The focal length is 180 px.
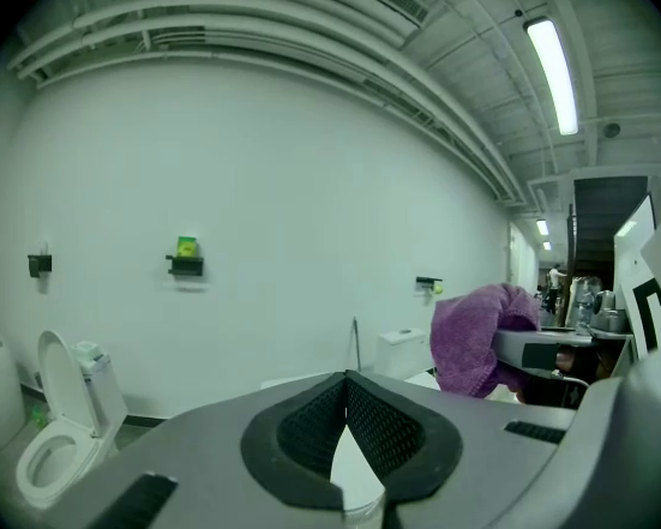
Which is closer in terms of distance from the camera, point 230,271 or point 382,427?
point 382,427

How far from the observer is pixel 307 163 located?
1087 mm

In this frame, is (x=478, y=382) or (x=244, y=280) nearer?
(x=478, y=382)

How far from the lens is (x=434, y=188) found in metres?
1.617

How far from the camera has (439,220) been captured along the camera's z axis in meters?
1.645

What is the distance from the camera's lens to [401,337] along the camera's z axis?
99.8cm

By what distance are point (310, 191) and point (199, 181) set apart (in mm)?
636

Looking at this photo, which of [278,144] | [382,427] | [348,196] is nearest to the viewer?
[382,427]

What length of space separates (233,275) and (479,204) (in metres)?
3.032

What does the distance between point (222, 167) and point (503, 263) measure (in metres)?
4.243

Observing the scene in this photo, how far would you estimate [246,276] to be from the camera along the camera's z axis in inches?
37.60

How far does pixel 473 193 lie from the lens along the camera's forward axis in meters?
2.000

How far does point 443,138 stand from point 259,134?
1835 mm

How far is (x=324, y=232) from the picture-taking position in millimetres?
1144

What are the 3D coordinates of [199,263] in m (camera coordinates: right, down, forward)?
(-0.673, -0.017, 0.829)

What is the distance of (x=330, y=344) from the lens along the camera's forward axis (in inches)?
46.45

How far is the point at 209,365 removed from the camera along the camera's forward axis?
2.816 feet

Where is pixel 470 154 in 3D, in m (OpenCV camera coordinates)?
(1.687, -1.406, 1.700)

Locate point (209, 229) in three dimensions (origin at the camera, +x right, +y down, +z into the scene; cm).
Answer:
(-64.4, -19.4, 87.1)

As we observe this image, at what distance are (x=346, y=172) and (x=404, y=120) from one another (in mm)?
923

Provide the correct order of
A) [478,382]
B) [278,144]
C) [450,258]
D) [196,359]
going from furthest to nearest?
[450,258] → [278,144] → [196,359] → [478,382]

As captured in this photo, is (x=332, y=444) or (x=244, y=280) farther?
(x=244, y=280)

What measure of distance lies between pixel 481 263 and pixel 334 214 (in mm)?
2342
